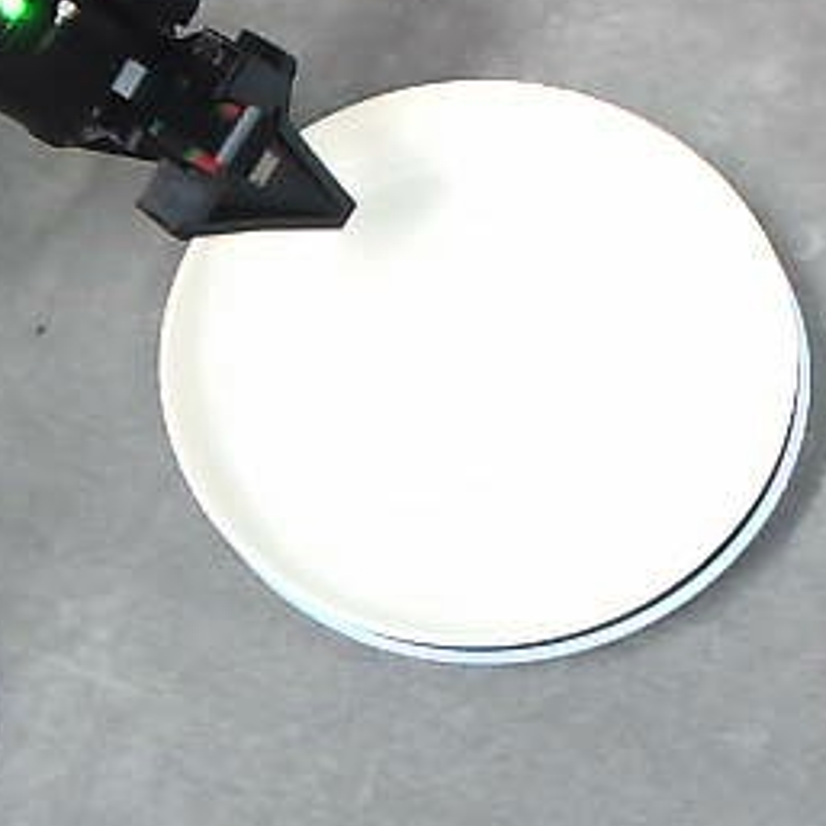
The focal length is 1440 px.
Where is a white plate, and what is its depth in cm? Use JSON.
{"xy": [477, 416], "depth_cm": 47.8}
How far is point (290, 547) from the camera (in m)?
0.452
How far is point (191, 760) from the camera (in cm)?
43.4
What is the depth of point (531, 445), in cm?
47.0
